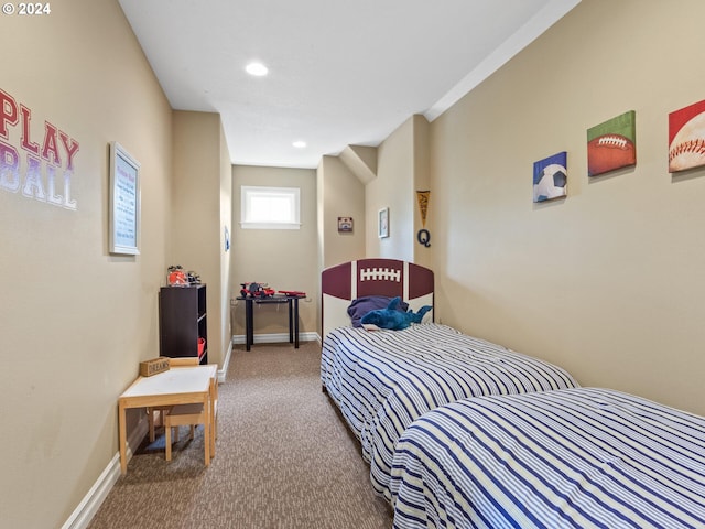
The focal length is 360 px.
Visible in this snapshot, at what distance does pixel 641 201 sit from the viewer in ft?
5.24

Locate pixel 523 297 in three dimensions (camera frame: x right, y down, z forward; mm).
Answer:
(1103, 209, 2322)

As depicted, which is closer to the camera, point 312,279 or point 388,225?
point 388,225

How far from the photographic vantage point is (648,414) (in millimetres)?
1334

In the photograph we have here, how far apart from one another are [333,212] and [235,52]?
2.66 m

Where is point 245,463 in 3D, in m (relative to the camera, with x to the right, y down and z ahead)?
(-0.61, 1.13, 2.05)

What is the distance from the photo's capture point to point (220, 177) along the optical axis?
350 cm

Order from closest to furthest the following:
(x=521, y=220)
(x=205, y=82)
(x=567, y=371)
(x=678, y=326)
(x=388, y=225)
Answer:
(x=678, y=326), (x=567, y=371), (x=521, y=220), (x=205, y=82), (x=388, y=225)

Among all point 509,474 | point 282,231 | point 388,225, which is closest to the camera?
point 509,474

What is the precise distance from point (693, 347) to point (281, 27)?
2.59 meters

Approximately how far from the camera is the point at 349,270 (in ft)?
11.4

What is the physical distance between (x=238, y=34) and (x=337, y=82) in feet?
2.82

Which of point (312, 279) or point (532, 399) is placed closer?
point (532, 399)

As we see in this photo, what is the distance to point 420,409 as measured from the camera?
161 centimetres

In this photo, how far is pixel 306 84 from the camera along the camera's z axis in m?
2.88

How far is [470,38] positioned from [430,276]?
1.94 meters

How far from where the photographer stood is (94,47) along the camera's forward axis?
5.51ft

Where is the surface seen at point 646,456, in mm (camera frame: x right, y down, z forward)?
(854, 559, 1049)

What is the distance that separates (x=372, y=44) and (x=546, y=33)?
104 centimetres

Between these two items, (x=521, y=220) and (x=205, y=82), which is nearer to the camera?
(x=521, y=220)

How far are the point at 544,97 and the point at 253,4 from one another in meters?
1.74

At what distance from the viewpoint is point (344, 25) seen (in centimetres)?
216

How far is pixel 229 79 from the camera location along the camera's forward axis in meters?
2.79
